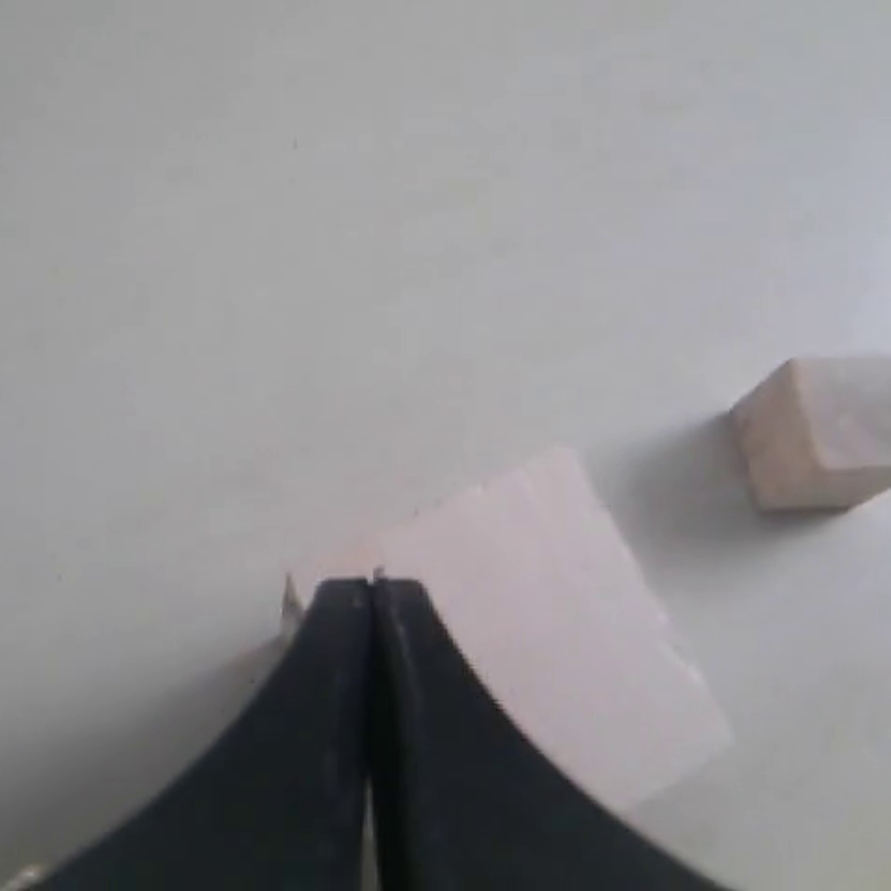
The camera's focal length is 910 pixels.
How big is the sideways gap from the hand to the small pale wood cube located at <828, 431>, and which way? Use metres.
0.141 metres to the right
Tool tip moves 0.1 metres along its heading. Still short of the small pale wood cube located at <828, 431> afterwards?
yes
